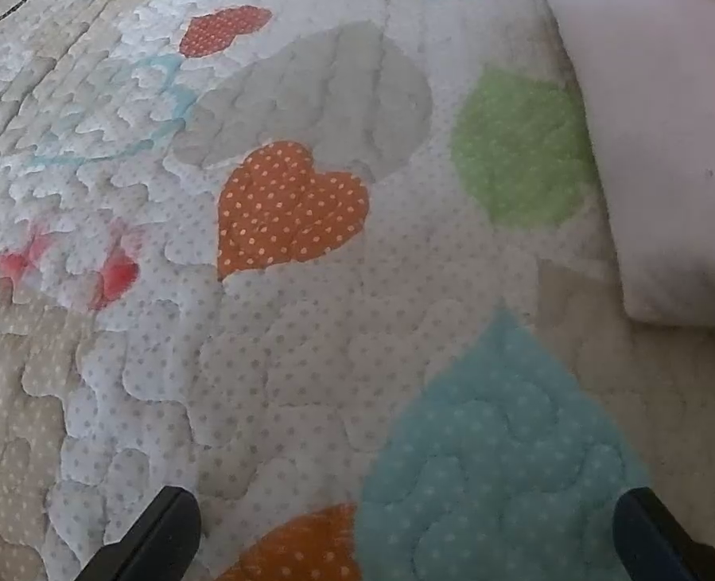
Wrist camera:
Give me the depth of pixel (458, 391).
Roughly 126 millimeters.

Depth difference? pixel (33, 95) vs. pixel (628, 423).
128 millimeters more distance.

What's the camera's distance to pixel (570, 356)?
That's 128 millimeters.

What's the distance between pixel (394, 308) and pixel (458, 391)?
roughly 31 millimeters

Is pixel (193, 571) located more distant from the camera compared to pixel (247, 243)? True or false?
false

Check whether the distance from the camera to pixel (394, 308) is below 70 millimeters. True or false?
false

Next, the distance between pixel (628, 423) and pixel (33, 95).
My estimate is 349 millimeters.

